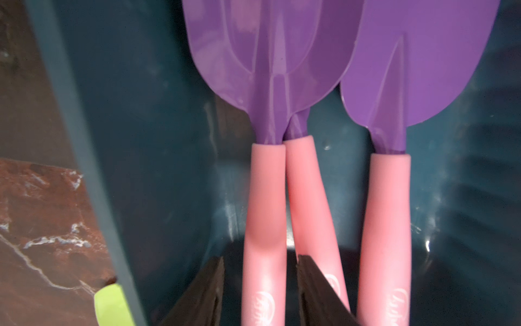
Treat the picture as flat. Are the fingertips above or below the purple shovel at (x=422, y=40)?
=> below
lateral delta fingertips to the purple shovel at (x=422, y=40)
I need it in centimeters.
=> 7.1 to the right
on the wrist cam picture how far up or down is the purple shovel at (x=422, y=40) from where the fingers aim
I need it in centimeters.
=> 9.7 up
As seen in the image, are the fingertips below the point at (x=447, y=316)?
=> no
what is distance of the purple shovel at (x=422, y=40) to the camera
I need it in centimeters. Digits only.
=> 8.0
